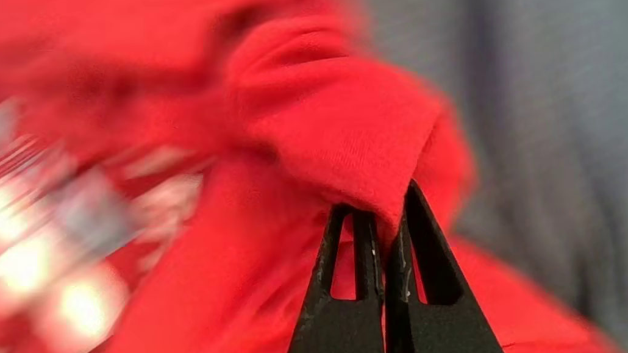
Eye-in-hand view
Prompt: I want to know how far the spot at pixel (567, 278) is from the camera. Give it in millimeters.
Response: 217 mm

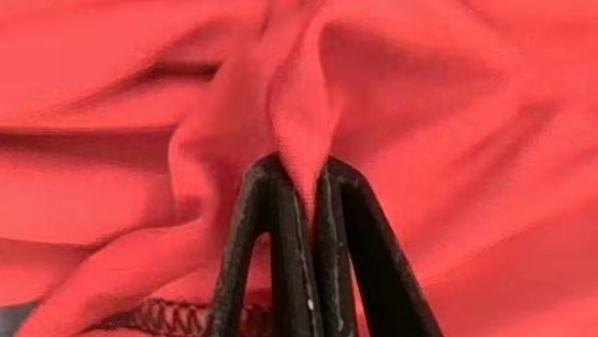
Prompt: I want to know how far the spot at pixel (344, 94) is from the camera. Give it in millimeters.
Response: 153 mm

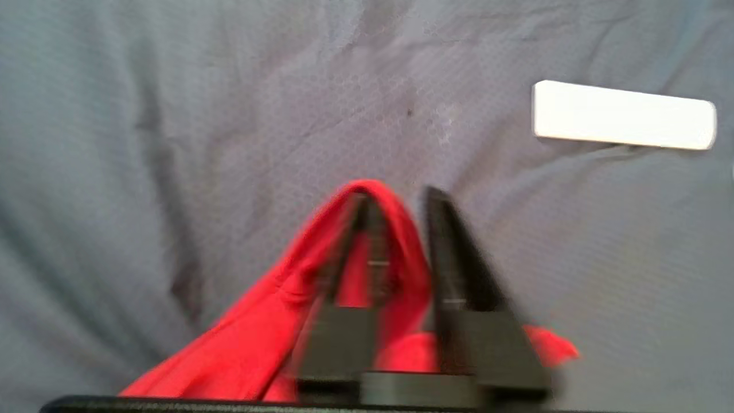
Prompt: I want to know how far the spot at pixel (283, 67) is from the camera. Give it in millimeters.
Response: 298 mm

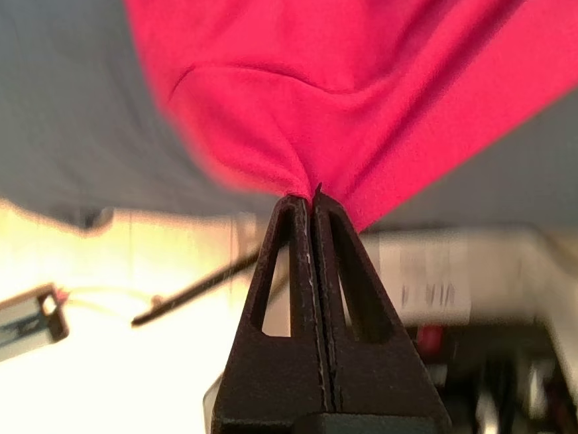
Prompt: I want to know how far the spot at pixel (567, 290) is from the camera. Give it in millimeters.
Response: 617 mm

